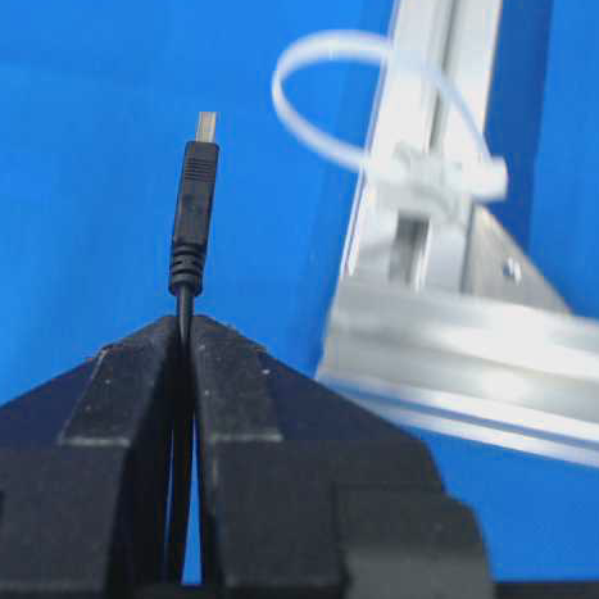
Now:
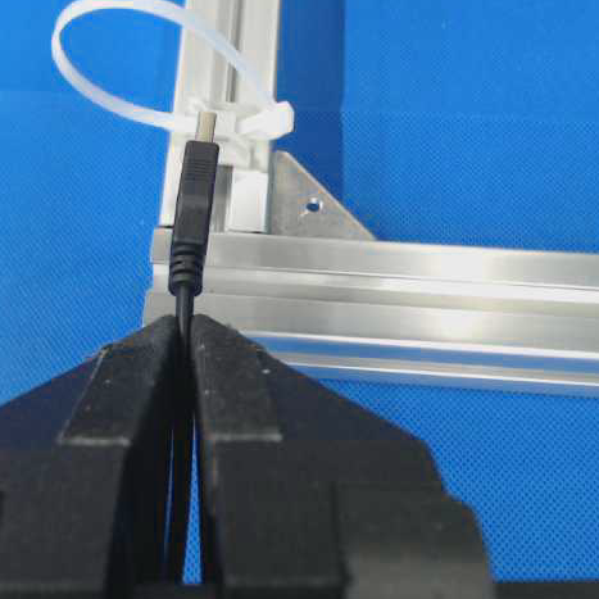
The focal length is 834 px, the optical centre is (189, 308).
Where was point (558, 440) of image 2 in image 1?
out of view
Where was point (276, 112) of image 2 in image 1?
[486, 167]
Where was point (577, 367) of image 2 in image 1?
out of view
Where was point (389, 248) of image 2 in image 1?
[586, 329]
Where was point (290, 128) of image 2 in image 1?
[501, 187]
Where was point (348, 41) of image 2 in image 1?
[549, 94]
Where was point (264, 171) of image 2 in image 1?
[463, 227]
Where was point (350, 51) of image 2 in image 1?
[551, 105]
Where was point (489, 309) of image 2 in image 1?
out of view
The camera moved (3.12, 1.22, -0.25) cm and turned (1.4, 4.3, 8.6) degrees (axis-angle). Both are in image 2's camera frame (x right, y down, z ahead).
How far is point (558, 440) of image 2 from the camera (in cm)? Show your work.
In image 1: out of view, so can't triangulate
Depth ~ 22.0 cm
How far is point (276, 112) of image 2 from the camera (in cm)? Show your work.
In image 1: (486, 167)
Lens distortion: small
Without the rotation = (486, 167) rotated by (-1.4, -4.3, -8.6) degrees = (394, 154)
Disparity in x = 394 - 276 = 118 px
Pixels from centre = 394 - 189 = 205 px
Depth = (focal length * move right - pixels from centre * move ahead) / disparity = (834 * 3.12 - 205 * (-0.25)) / 118 = (2602.08 - (-51.25)) / 118 = 2653.33 / 118 = 22.5 cm
